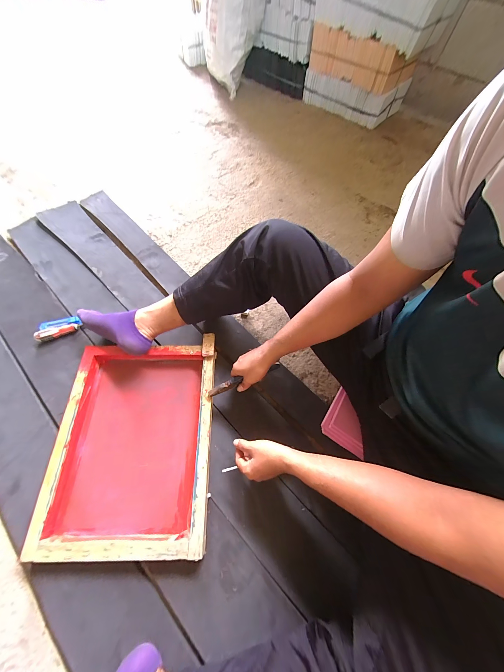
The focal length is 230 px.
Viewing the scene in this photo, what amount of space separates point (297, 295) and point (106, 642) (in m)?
0.766

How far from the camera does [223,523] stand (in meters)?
0.511

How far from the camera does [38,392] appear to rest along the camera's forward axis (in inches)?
24.02

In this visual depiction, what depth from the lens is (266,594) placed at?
0.468 metres

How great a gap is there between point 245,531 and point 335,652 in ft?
0.711

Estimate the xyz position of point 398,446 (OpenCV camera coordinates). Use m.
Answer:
(0.285, 0.215, 0.449)

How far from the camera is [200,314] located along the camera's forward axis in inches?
24.40

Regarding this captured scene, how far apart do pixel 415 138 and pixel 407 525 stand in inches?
73.96

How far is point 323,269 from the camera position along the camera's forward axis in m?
0.521

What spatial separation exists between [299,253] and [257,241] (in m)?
0.097

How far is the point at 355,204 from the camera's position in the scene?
38.14 inches

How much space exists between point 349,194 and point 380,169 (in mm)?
264

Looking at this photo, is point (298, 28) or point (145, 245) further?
point (298, 28)

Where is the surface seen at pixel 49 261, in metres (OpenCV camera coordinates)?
(-0.709, -0.261, 0.811)

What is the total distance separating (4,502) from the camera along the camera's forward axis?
520mm

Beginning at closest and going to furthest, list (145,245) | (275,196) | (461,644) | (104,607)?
(461,644), (104,607), (145,245), (275,196)

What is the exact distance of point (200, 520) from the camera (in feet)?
1.579

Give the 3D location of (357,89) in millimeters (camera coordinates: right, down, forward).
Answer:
(498, -1161, 1088)

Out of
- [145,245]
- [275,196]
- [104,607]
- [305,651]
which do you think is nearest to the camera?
[305,651]

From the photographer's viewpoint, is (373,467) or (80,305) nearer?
(373,467)

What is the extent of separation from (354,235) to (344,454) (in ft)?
2.545

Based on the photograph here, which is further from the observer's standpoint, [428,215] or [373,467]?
[373,467]

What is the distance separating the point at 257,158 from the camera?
107.7cm
